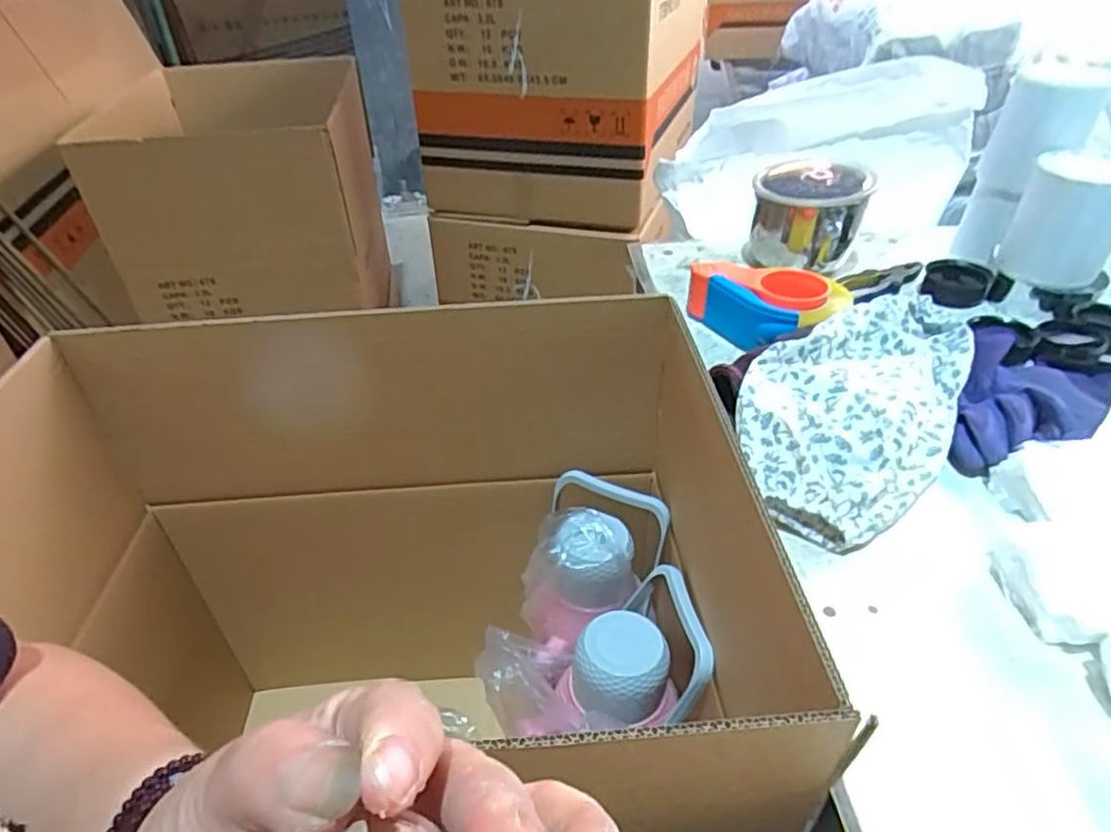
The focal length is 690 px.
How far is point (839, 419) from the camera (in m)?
0.63
